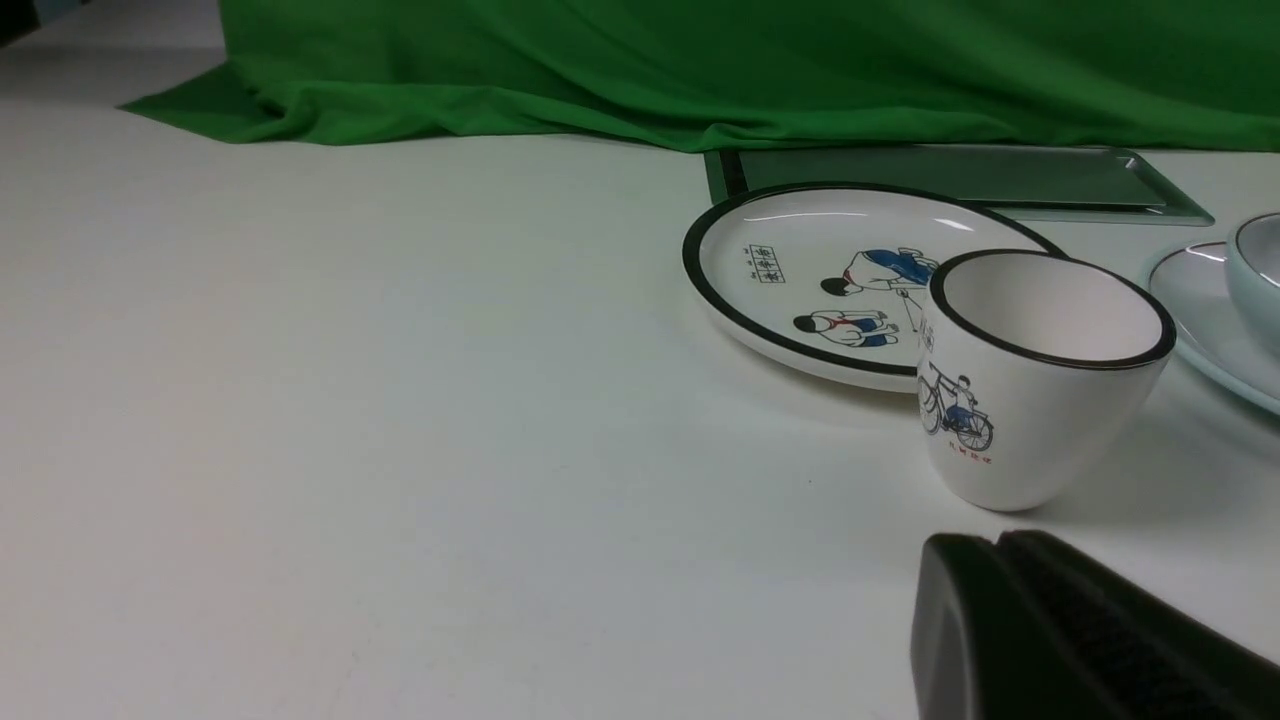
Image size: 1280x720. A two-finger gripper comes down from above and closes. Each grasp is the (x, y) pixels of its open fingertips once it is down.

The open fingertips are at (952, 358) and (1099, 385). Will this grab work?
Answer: No

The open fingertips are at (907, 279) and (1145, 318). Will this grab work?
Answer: No

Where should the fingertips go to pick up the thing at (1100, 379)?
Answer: [[895, 340], [1167, 419]]

